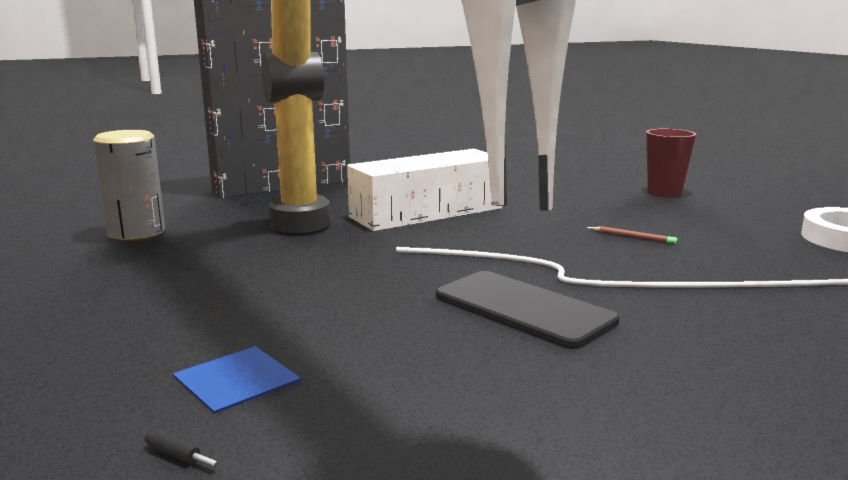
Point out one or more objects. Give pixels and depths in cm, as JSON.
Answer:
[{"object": "box", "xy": [419, 189], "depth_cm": 91.4}, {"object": "tile", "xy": [235, 378], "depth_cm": 54.8}]

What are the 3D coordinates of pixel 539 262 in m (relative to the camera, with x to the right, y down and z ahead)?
(0.124, 0.024, 0.782)

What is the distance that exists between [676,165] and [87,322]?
775 mm

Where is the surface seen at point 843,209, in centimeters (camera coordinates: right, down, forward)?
(51.7, -3.8, 90.1)

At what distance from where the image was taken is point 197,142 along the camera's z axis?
1.442 meters

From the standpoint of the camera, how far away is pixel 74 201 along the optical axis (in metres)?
1.028

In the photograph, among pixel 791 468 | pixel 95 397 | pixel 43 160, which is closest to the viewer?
pixel 791 468

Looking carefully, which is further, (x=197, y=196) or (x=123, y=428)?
(x=197, y=196)

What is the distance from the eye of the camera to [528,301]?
2.198 ft

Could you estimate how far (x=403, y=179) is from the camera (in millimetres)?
898

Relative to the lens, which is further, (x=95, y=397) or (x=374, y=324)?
(x=374, y=324)

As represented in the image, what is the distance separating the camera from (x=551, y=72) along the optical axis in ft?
1.368

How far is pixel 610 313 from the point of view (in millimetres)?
644

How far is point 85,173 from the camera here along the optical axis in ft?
3.906

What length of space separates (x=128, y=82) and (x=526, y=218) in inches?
76.24

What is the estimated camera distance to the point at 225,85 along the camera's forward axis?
100.4cm

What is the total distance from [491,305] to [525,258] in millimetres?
143

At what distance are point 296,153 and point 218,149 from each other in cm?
21.3
